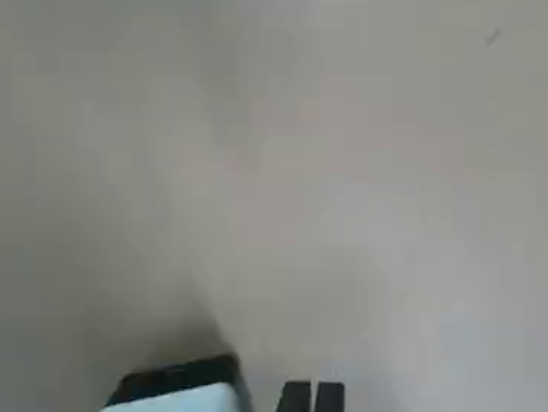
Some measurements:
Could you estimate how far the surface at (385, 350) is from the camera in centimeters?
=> About 33.2 cm.
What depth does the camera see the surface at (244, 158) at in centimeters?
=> About 31.4 cm.
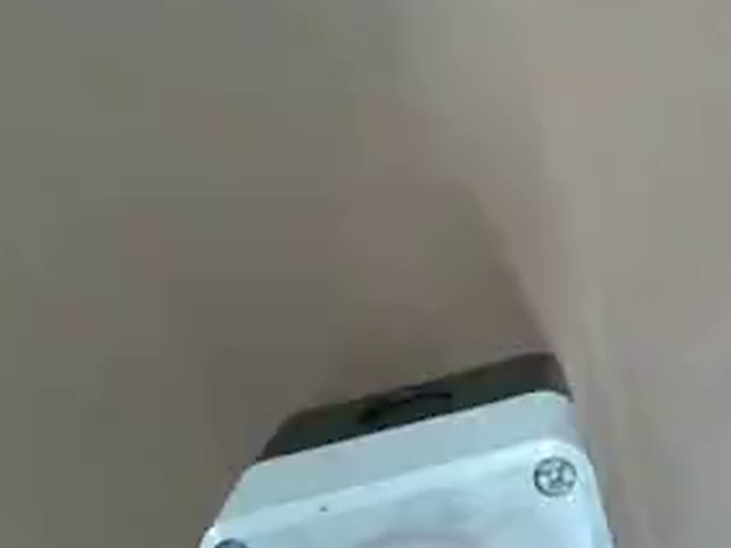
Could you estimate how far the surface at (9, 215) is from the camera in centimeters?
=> About 24.0 cm.
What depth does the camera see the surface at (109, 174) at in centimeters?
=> About 23.5 cm.
